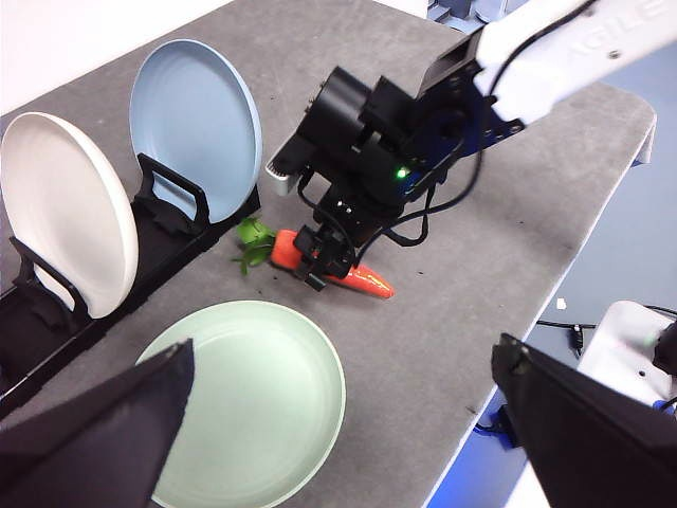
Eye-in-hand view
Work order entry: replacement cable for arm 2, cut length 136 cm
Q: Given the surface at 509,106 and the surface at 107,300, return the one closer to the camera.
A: the surface at 509,106
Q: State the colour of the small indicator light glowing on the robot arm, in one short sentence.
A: The indicator light is green.
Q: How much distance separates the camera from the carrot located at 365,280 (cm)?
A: 51.3 cm
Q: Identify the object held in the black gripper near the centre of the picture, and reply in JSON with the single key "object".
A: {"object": "carrot"}
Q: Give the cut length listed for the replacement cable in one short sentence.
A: The listed cut length is 136 cm.
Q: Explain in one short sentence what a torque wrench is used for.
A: A torque wrench is used to tighten bolts or nuts to a set torque.
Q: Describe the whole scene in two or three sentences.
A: A white and black robot arm is gripping an orange-red carrot with a green top above a grey table. A pale green plate lies on the table, and a light blue plate and a cream plate stand upright in a black rack on the left. Dark gripper fingers show at the lower edges of the view.
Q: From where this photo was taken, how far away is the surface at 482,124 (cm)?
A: 33.4 cm
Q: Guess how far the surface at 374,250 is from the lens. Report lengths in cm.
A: 57.5 cm
